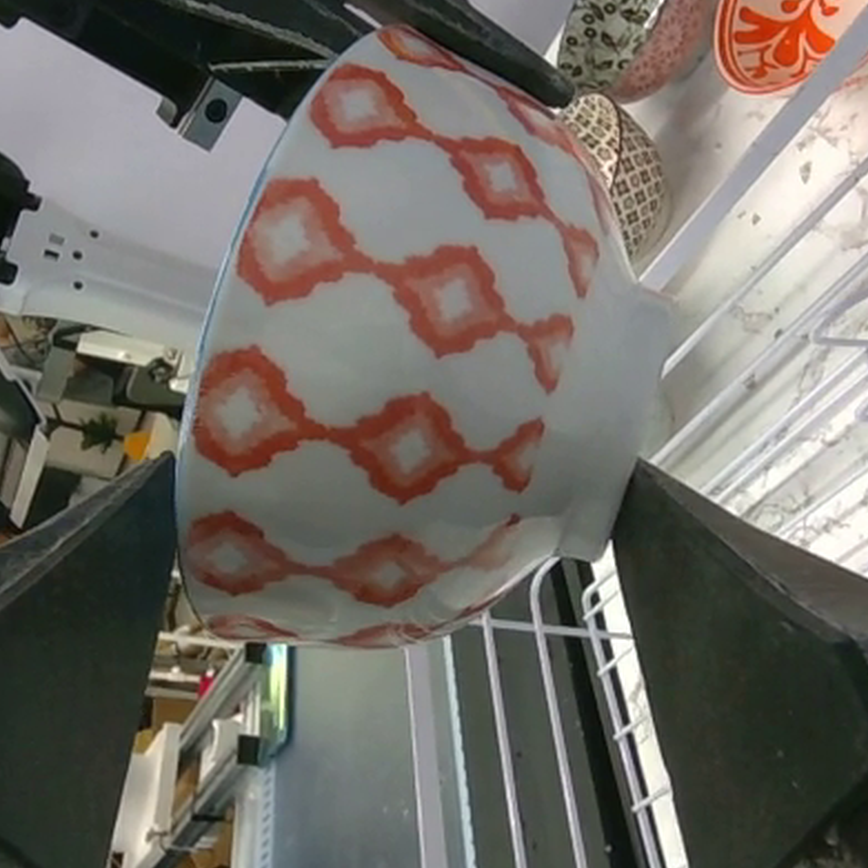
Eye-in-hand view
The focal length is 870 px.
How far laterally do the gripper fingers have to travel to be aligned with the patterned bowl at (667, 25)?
Right by 14.9 cm.
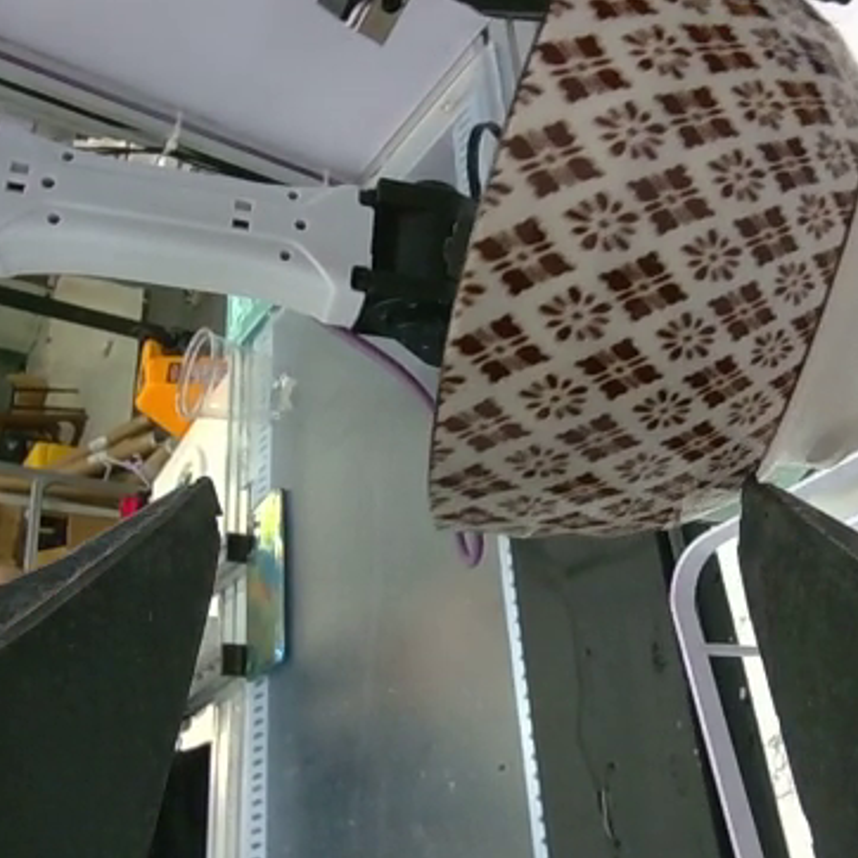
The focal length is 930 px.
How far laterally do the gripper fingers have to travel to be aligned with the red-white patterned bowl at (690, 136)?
Right by 2.8 cm.
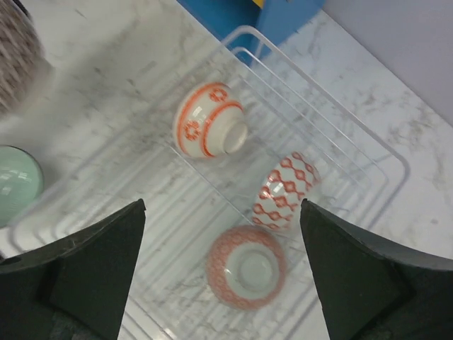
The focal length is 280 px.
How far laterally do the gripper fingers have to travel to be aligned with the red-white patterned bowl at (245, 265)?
Right by 2.8 cm.
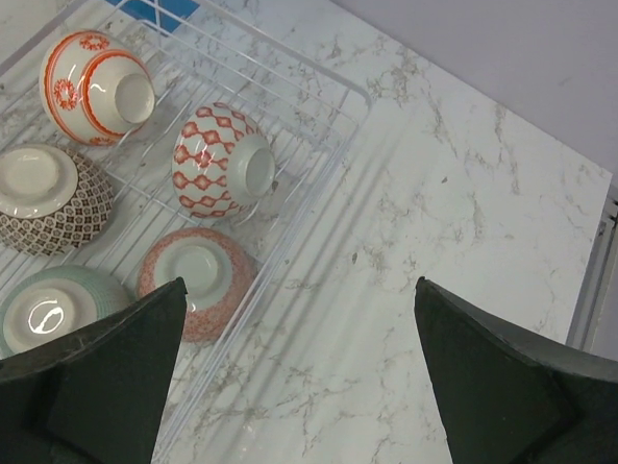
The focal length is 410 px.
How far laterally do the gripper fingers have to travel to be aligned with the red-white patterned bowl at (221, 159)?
Left by 7.0 cm.
